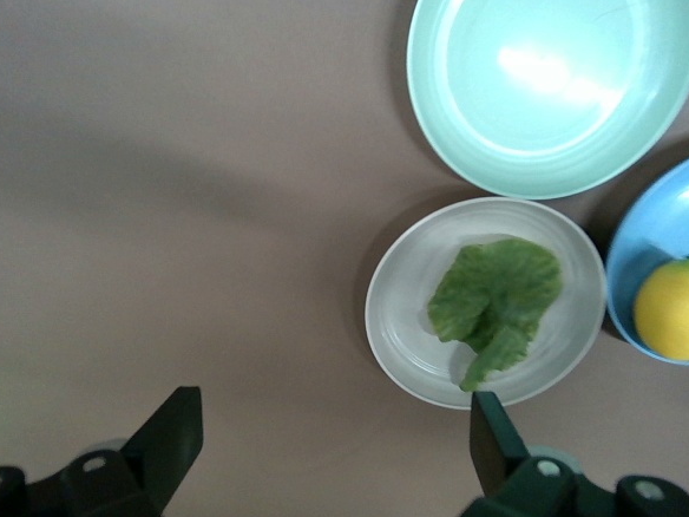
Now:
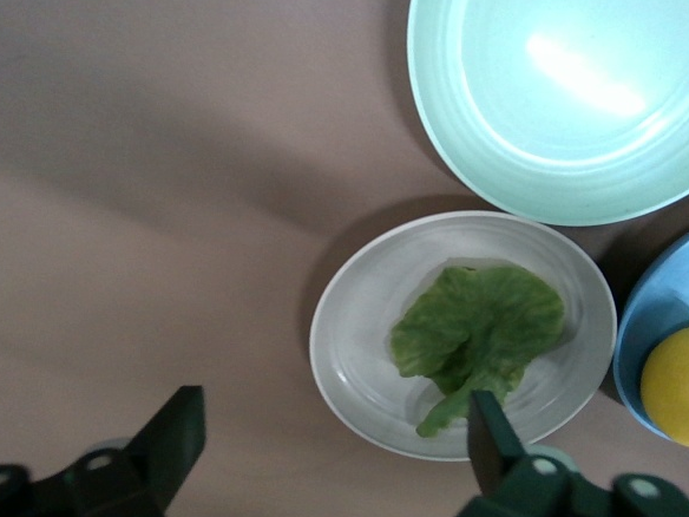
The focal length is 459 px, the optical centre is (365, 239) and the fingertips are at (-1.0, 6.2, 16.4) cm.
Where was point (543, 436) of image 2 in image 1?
[563, 375]
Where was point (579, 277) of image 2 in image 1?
[568, 239]
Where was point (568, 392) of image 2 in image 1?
[577, 335]
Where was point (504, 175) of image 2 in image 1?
[493, 168]
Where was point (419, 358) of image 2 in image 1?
[452, 325]
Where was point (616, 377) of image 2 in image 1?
[613, 316]
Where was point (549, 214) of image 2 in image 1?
[533, 192]
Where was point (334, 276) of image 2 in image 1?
[376, 268]
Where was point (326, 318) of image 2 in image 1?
[374, 303]
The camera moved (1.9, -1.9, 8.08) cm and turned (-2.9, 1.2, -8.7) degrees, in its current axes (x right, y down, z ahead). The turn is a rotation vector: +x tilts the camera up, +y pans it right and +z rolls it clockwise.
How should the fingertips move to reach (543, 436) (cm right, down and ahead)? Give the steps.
Same point in image 1: (563, 375)
Lens distortion: small
With the camera's turn undone = (563, 375) rotated by (2.9, -1.2, 8.7) degrees = (528, 376)
Shift in y = 376 - 436 = -60 px
Pixels from centre = 376 - 239 = 137 px
Depth = (focal length * move down - pixels from centre * move ahead) / shift = (459 * (-1.9) - 137 * 8.08) / (-60) = (-872.1 - 1106.96) / (-60) = -1979.06 / (-60) = 33.0 cm
Right of the camera = (x - centre x) * depth / focal length = (543 - 365) * 33.0 / 459 = 12.8 cm
Down from the camera = (y - centre y) * depth / focal length = (436 - 239) * 33.0 / 459 = 14.2 cm
From the fingertips = (right, down, depth) - fingertips = (12.8, 14.2, 33.0) - (-1.0, 6.2, 16.4) = (13.8, 8.0, 16.6) cm
Between the fingers? no
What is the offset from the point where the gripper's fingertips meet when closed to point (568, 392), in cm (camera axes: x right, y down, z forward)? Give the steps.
Same point in image 1: (577, 335)
Lens distortion: small
With the camera's turn undone = (577, 335) rotated by (2.9, -1.2, 8.7) degrees = (548, 340)
Shift in y = 340 - 392 = -52 px
Pixels from centre = 340 - 239 = 101 px
Depth = (focal length * move down - pixels from centre * move ahead) / shift = (459 * (-1.9) - 101 * 8.08) / (-52) = (-872.1 - 816.08) / (-52) = -1688.18 / (-52) = 32.5 cm
Right of the camera = (x - centre x) * depth / focal length = (568 - 365) * 32.5 / 459 = 14.4 cm
Down from the camera = (y - centre y) * depth / focal length = (392 - 239) * 32.5 / 459 = 10.8 cm
From the fingertips = (right, down, depth) - fingertips = (14.4, 10.8, 32.5) - (-1.0, 6.2, 16.4) = (15.4, 4.6, 16.1) cm
Between the fingers? no
